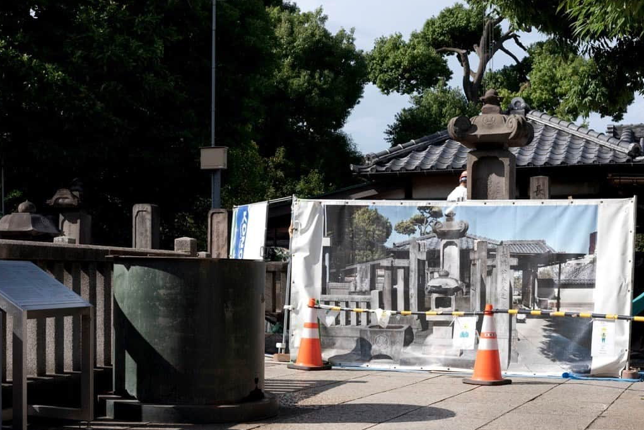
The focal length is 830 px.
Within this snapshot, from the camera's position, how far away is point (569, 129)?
17193 mm

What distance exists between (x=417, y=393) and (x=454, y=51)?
34.3 m

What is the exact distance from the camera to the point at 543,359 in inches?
391

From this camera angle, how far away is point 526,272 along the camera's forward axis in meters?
10.1

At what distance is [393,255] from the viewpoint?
34.8 ft

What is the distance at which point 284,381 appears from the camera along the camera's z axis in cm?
923

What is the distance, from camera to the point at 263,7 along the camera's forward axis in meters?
31.0

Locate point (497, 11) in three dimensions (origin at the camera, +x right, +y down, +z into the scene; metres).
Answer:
(2.80, -3.25, 13.28)

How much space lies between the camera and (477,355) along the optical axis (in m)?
9.31

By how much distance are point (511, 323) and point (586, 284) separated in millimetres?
1001

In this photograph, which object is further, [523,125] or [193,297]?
[523,125]

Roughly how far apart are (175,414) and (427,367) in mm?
4561

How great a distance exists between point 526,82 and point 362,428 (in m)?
34.2

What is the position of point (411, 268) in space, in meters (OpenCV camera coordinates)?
(1.13, 0.68, 10.52)

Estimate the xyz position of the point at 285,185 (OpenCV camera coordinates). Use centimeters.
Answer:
(-186, -149, 4222)

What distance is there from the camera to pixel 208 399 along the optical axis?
652 centimetres

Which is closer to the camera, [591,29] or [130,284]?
[130,284]

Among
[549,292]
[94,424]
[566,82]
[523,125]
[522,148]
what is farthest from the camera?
[566,82]

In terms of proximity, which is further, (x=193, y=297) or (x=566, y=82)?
(x=566, y=82)

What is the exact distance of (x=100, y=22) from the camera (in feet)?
75.1

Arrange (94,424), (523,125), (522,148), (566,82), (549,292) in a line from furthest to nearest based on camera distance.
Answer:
1. (566,82)
2. (522,148)
3. (523,125)
4. (549,292)
5. (94,424)

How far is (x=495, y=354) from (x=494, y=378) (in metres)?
0.26

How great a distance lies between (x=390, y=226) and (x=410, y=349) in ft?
5.19
